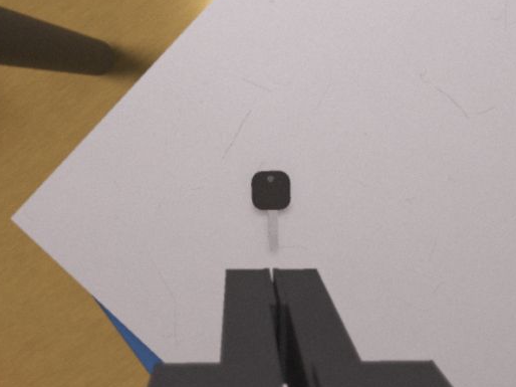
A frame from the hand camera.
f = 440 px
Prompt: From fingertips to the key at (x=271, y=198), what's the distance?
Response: Distance is 119 mm.

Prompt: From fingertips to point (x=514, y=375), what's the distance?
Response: Distance is 213 mm.

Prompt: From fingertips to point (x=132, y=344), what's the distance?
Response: Distance is 172 mm.

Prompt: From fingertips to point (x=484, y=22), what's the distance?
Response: Distance is 193 mm.

